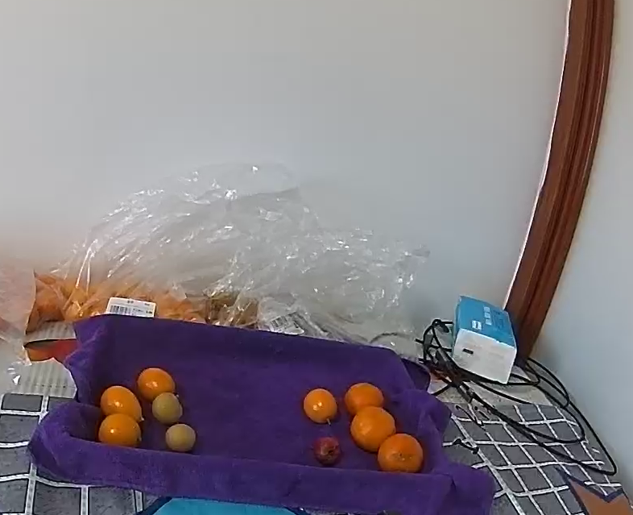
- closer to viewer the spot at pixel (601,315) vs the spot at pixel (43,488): spot at pixel (43,488)
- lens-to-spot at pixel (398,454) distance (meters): 0.400
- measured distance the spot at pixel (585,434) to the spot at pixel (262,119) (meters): 0.618
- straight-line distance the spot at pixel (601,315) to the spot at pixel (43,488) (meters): 0.764
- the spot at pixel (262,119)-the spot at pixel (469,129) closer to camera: spot at pixel (262,119)
